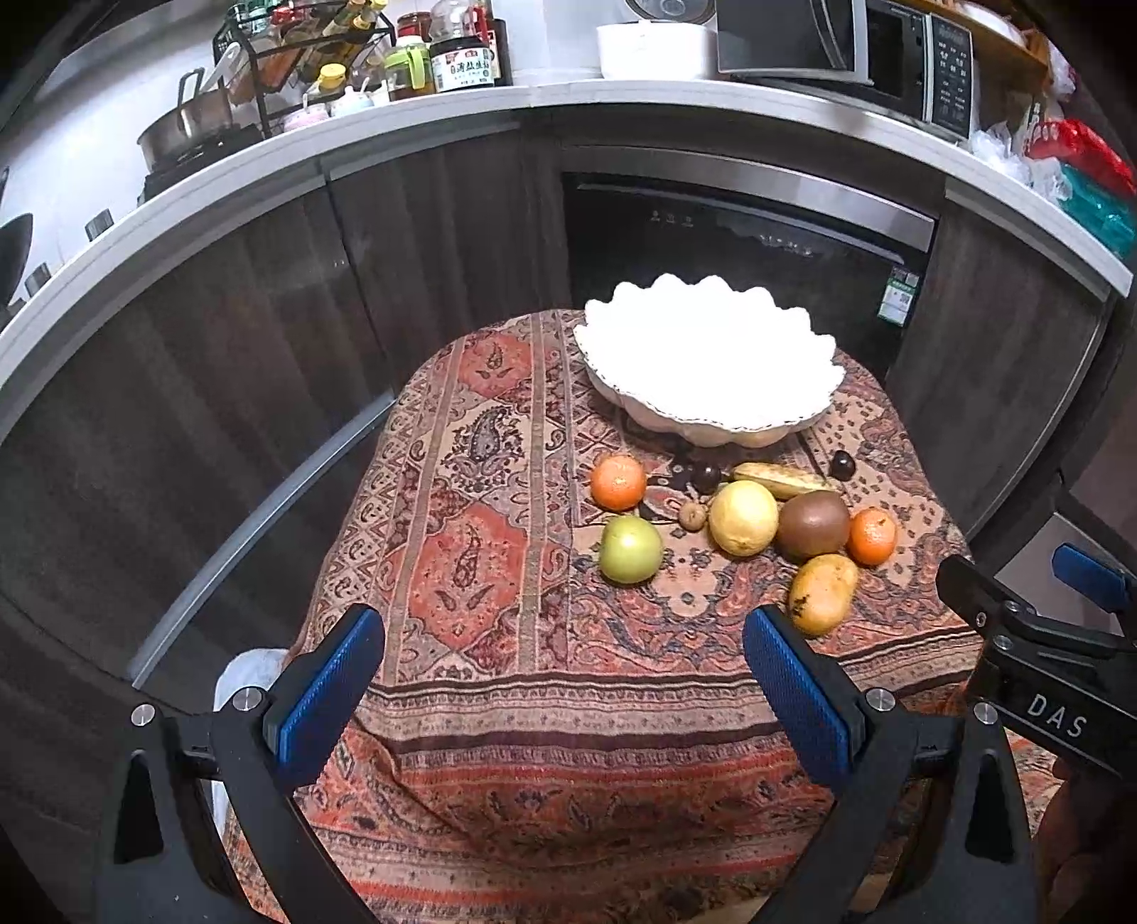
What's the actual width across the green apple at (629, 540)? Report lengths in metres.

0.044 metres

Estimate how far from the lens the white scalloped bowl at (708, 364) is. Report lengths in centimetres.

47.5 centimetres

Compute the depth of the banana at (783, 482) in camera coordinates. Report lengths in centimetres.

34.1 centimetres

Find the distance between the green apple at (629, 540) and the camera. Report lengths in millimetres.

295 millimetres

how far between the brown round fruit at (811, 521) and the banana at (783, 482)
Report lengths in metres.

0.061 metres

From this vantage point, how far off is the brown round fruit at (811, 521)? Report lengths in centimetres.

28.7 centimetres

